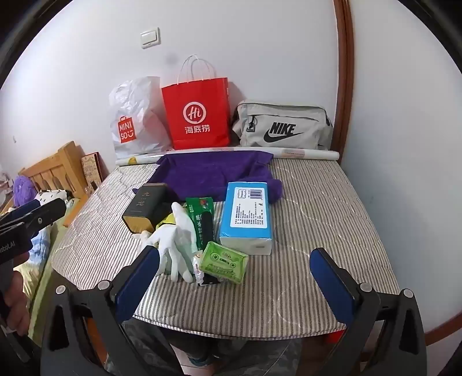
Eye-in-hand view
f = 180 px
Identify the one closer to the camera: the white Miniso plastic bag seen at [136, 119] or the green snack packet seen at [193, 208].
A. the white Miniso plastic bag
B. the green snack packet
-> B.
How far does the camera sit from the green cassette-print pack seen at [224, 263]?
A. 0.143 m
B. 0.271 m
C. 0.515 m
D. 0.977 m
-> B.
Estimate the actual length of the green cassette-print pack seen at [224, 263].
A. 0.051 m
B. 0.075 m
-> B.
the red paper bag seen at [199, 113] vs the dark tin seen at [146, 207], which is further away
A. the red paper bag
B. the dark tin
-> A.
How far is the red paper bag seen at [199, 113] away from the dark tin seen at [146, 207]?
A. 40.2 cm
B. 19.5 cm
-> A.
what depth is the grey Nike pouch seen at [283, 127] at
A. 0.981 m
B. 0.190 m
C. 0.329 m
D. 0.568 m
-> D.
